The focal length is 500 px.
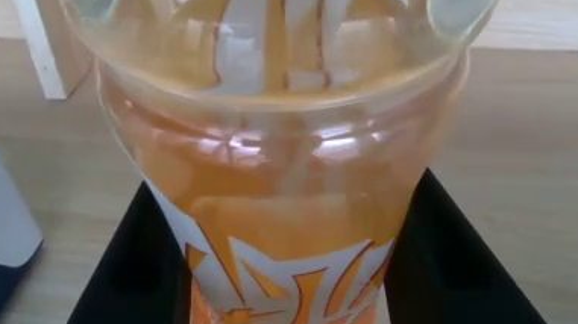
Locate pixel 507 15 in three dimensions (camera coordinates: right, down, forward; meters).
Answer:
(0.166, -0.112, 0.393)

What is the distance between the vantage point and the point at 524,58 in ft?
1.305

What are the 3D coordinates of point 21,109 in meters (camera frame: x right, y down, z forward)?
(-0.196, -0.038, 0.343)

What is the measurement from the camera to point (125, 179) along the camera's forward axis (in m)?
0.290

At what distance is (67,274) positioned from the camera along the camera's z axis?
0.239 meters

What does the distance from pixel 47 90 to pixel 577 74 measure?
390 millimetres

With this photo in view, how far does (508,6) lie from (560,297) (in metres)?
0.240

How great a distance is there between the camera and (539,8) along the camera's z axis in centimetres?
38.7

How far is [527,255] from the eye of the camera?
0.831ft

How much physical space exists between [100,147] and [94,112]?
0.132 ft

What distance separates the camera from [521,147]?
0.315 metres

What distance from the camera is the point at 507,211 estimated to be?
0.275 metres

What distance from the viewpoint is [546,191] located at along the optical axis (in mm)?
286

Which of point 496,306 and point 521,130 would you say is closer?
point 496,306

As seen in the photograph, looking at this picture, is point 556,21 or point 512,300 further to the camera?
point 556,21

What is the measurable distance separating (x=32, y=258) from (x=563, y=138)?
1.056 feet

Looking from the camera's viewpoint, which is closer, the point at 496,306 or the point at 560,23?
the point at 496,306

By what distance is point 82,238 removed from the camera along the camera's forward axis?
0.839 feet

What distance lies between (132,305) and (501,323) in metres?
0.057

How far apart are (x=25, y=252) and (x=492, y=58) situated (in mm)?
355

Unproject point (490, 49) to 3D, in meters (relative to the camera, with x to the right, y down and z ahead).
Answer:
(0.158, -0.089, 0.405)
